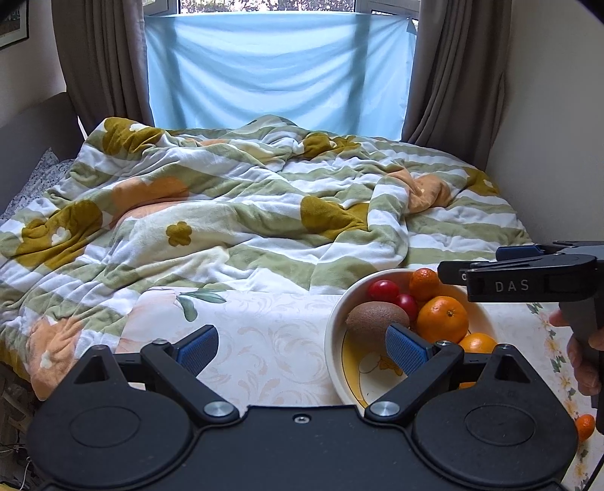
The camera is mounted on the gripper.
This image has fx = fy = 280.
Q: quick check: the spot at [77, 288] or the pale blue sheet at [275, 71] closer to cam?
A: spot at [77, 288]
Q: Please tell me the depth of the rumpled striped floral blanket at [242, 211] as seen from the camera. Give it in inches. Digits only.
A: 26
Q: The spot at [275, 286] nearer to the lens than the spot at [533, 321]? Write 1 for yes and 0 for no.
A: 0
Q: What depth would a depth sensor at the camera report for the spot at [87, 168], in inches? Digits only.
A: 28
Q: How far does the spot at [117, 235] lie from the point of view of this shot, in inches? Digits only.
A: 25
Q: How far is the rumpled striped floral blanket at [242, 211] from the spot at [87, 168], in inches? Digits only.
A: 25
